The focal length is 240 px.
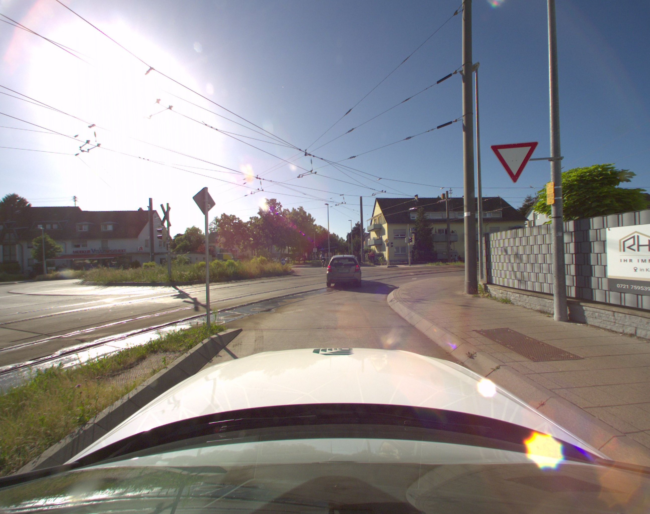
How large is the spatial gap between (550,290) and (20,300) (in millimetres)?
17193

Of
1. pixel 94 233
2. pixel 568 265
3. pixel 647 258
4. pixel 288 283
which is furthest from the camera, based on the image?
pixel 94 233

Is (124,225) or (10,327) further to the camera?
(124,225)

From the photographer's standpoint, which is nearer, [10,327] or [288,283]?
[10,327]

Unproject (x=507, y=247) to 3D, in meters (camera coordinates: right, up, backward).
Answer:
(4.50, 0.20, -6.16)

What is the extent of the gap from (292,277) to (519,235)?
1312 cm

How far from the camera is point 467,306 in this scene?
6.02 meters

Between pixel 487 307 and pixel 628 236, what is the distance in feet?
8.72

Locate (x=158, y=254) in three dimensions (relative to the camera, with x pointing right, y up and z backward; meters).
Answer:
(-30.13, 0.14, -42.82)

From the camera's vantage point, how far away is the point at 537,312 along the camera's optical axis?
16.7 ft

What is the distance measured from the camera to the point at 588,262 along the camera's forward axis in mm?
4216

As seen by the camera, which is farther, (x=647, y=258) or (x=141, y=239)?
(x=141, y=239)

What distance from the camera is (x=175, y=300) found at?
9.00 m

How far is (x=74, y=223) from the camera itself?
4107cm

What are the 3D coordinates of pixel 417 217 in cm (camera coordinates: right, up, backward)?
(1323, 561, -3663)

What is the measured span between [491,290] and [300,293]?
259 inches

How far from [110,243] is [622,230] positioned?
5359 centimetres

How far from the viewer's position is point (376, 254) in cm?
4283

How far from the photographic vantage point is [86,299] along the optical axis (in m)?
9.59

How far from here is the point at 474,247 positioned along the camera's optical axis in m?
7.42

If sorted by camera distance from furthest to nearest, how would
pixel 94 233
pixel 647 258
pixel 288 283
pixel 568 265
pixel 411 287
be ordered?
pixel 94 233
pixel 288 283
pixel 411 287
pixel 568 265
pixel 647 258

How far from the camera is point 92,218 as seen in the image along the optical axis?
42254mm

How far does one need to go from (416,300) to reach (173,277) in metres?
13.4
